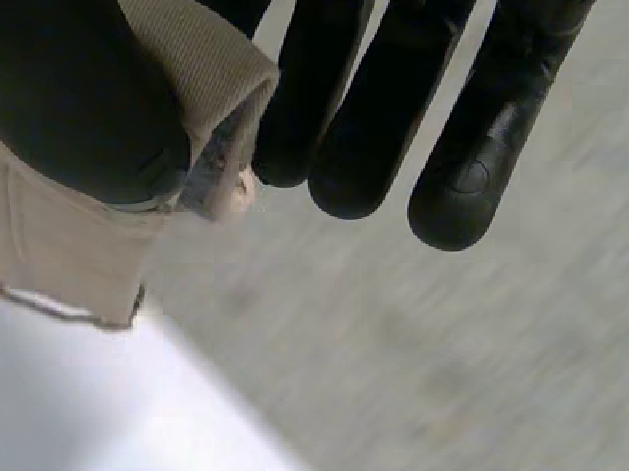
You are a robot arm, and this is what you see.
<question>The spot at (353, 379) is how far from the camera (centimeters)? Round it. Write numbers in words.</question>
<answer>Fifty-nine centimetres</answer>
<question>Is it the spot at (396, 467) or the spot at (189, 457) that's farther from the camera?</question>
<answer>The spot at (396, 467)</answer>
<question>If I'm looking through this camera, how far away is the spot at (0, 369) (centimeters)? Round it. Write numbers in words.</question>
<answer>Thirty-seven centimetres</answer>
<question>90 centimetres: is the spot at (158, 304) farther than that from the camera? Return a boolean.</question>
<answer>False</answer>
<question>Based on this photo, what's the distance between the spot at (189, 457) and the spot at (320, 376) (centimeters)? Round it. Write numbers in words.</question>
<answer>Seventeen centimetres</answer>
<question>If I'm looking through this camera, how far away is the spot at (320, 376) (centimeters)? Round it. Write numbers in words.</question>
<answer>Sixty centimetres</answer>
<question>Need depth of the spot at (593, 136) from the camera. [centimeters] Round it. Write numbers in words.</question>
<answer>Fifty-five centimetres</answer>
